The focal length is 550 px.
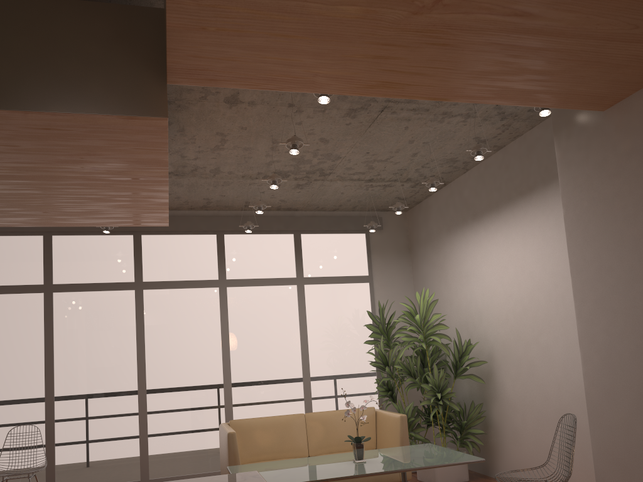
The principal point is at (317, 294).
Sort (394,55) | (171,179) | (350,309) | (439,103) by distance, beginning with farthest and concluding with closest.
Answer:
(350,309) → (171,179) → (439,103) → (394,55)

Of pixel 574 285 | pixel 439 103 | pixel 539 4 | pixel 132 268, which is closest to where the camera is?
pixel 539 4

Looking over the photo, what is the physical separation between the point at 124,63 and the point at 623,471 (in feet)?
11.8

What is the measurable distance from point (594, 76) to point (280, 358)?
504 cm

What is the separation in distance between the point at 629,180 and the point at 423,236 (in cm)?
420

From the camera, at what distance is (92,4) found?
2677 millimetres

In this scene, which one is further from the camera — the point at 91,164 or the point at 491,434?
the point at 491,434

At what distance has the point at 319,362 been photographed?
23.9ft

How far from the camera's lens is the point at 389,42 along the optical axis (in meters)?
2.49

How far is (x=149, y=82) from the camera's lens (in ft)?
8.85

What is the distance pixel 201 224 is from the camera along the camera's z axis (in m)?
7.06

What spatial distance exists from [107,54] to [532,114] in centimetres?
364

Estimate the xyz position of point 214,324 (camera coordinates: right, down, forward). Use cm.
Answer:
(-130, 38, 698)

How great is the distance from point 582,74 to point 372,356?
16.4ft

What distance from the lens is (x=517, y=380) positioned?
552cm

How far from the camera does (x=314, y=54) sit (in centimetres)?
255

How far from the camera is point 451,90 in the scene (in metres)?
2.98

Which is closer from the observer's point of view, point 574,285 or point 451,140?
point 574,285

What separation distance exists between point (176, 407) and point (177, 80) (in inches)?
190

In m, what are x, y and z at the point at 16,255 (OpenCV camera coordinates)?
(-3.54, -0.46, 6.50)

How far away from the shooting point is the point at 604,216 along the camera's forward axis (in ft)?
11.2

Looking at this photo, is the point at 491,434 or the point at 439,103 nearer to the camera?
the point at 439,103

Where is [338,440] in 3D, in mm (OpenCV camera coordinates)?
(219, 1548, 5894)
